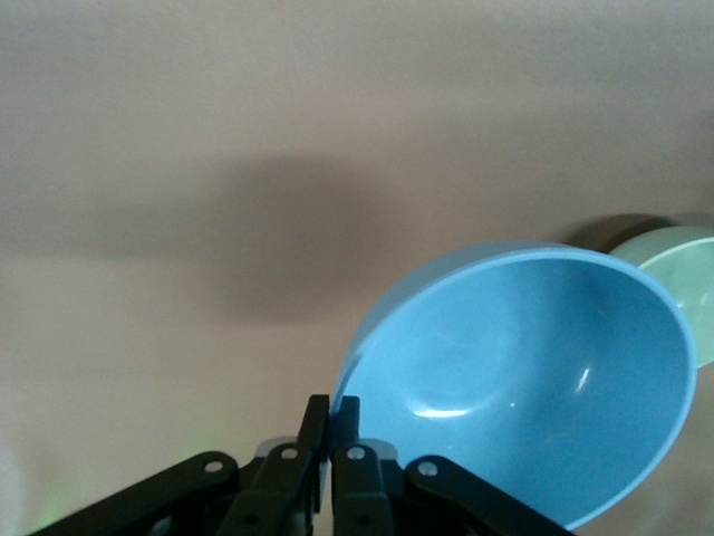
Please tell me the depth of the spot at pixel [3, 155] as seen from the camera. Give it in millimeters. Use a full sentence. The spot at pixel [3, 155] sits 274 millimeters from the camera.
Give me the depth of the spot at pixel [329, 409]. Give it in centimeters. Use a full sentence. From where the picture was taken, the spot at pixel [329, 409] is about 14.9 centimeters away.
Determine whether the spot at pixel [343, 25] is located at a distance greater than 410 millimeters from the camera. No.
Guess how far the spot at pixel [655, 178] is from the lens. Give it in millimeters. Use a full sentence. The spot at pixel [655, 178] lies at roughly 311 millimeters from the camera.
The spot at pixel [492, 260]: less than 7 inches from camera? Yes.
